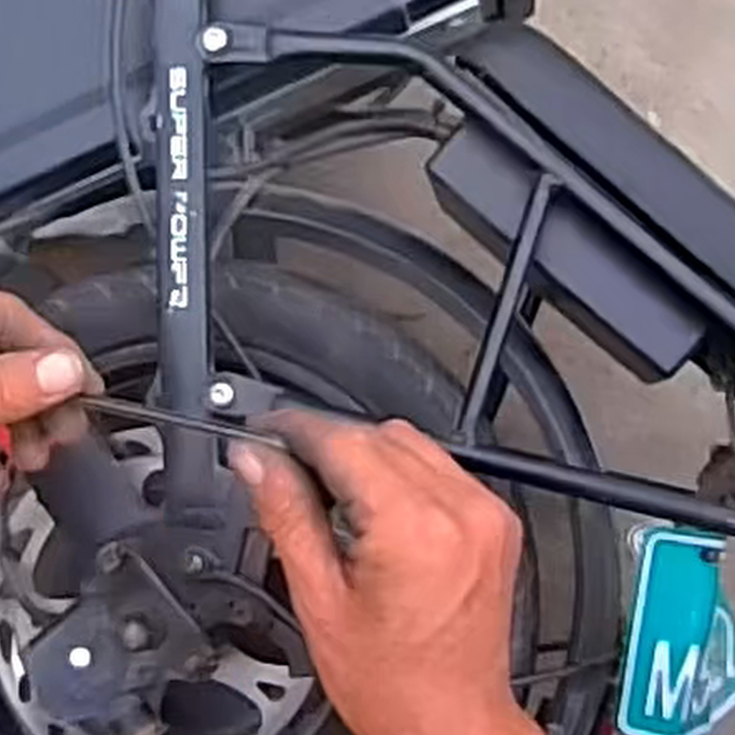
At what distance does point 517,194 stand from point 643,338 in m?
0.087

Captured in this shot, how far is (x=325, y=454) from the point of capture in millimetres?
375

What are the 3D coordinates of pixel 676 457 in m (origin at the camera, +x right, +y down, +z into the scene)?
(0.192, 0.058, 0.709)

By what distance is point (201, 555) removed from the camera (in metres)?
0.505

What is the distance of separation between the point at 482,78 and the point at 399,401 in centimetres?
15.2

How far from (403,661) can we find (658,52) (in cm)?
54.4

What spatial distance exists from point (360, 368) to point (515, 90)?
14.4 cm

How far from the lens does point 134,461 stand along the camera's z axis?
1.776 ft

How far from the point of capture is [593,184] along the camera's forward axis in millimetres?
505

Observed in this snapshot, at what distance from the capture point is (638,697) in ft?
1.658

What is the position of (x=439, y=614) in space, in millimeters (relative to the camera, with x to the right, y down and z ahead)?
(23, 80, 358)

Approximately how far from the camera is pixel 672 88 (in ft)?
2.521

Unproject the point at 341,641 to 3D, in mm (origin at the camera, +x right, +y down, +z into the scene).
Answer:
(-8, 91, 369)

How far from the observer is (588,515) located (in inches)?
21.77

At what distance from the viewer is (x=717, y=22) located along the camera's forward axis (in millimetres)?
789

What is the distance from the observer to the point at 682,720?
505 millimetres
